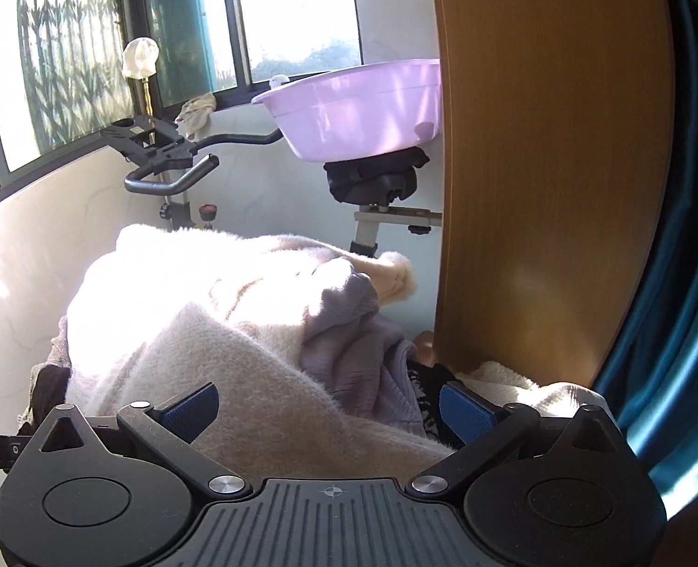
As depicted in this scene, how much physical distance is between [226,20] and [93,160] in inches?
28.50

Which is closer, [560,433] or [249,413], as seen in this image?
[560,433]

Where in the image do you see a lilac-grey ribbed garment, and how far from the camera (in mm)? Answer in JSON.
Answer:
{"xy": [369, 349], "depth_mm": 252}

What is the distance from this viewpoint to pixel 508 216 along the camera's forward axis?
41.1cm

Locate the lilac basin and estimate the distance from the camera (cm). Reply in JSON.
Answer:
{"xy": [358, 113], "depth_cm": 58.3}

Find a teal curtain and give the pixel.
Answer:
(669,326)

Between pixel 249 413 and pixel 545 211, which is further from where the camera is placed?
pixel 545 211

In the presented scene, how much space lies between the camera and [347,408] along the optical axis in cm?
20.4

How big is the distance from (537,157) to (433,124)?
336 millimetres

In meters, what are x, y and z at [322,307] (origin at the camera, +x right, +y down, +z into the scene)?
(-0.018, 0.016, 0.234)

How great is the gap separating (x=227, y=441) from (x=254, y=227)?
47.90 inches

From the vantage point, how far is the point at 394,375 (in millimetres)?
266

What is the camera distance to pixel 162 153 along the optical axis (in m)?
0.80

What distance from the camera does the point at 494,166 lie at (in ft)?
1.25

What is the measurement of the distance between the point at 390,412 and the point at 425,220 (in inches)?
22.59

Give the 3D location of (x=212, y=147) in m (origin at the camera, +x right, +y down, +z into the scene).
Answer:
(-0.493, -0.506, 1.135)

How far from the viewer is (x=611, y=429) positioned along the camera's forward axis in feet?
0.21

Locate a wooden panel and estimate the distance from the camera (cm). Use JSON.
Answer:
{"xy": [553, 163], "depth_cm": 35.4}

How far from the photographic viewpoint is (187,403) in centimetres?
10.0

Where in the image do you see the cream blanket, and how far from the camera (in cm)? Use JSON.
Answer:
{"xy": [235, 362], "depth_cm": 18.1}

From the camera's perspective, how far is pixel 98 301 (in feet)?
0.83

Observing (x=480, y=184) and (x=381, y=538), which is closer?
(x=381, y=538)
